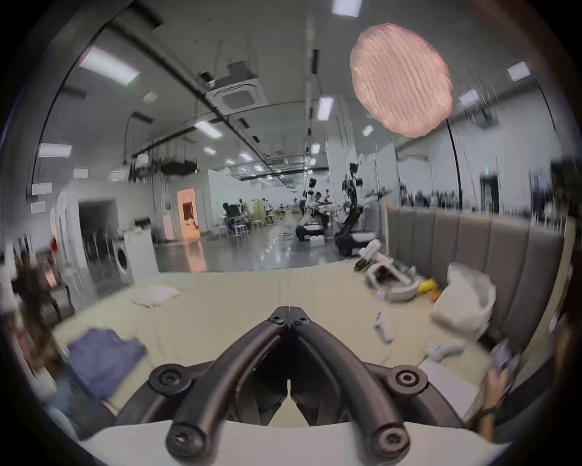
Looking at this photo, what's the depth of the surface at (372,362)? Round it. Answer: 35 cm
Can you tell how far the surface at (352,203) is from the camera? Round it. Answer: 273 cm
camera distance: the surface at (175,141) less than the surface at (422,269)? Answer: no
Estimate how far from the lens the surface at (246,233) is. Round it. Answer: 635 cm
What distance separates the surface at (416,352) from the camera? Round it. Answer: 33 cm
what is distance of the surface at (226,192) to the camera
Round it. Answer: 717 cm
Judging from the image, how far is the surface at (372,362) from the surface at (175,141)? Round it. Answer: 887 cm
